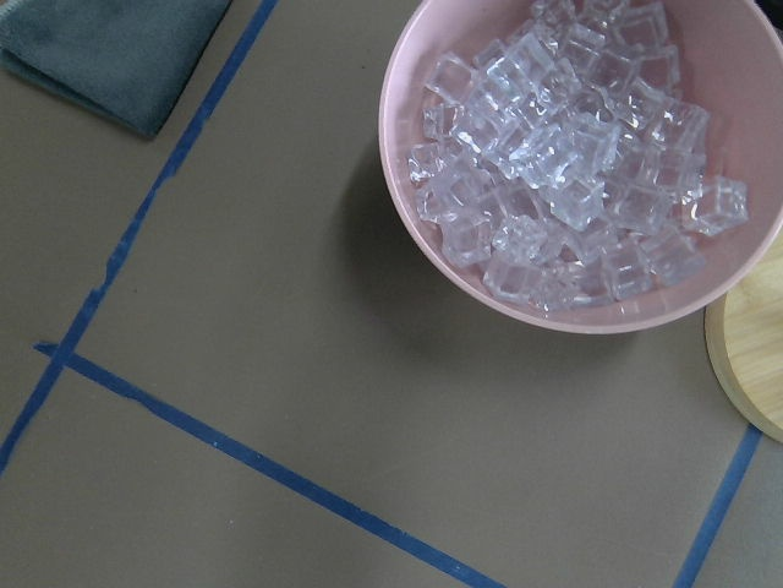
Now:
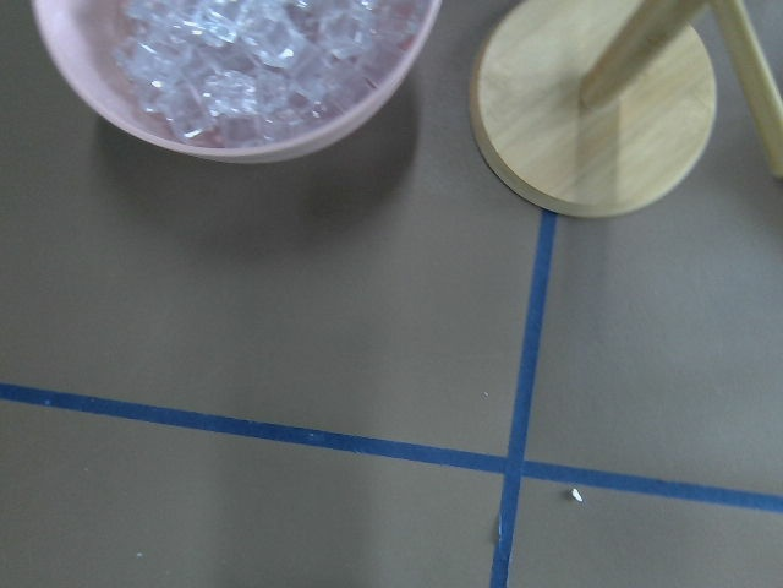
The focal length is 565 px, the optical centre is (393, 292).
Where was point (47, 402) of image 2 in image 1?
[215, 445]
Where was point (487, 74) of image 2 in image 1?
[742, 277]
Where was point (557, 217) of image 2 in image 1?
[761, 437]
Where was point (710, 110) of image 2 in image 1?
out of view
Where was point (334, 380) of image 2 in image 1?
[496, 521]
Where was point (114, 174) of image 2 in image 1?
[347, 247]
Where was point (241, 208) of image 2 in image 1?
[458, 322]
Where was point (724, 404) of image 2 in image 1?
out of view
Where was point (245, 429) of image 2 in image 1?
[395, 538]
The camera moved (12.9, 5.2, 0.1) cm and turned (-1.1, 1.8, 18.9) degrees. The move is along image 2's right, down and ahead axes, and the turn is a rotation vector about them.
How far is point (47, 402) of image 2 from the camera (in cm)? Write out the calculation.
Match in image 1: (215, 445)
Lens distortion: small
Without the rotation = (215, 445) rotated by (1.1, -1.8, -18.9) degrees = (255, 487)
Parallax in x = 255 - 47 = 208 px
Pixels from centre = 255 - 393 = -138 px
Depth = (focal length × move right - pixels from centre × move ahead) / parallax = (565 × 12.9 - (-138) × 0.1) / 208 = (7288.5 - (-13.8)) / 208 = 7302.3 / 208 = 35.1 cm
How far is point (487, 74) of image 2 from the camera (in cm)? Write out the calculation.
Match in image 1: (742, 277)
Lens distortion: small
Without the rotation = (742, 277) rotated by (1.1, -1.8, -18.9) degrees = (694, 159)
Parallax in x = 694 - 487 = 207 px
Pixels from centre = 694 - 393 = 301 px
Depth = (focal length × move right - pixels from centre × move ahead) / parallax = (565 × 12.9 - 301 × 0.1) / 207 = (7288.5 - 30.1) / 207 = 7258.4 / 207 = 35.1 cm
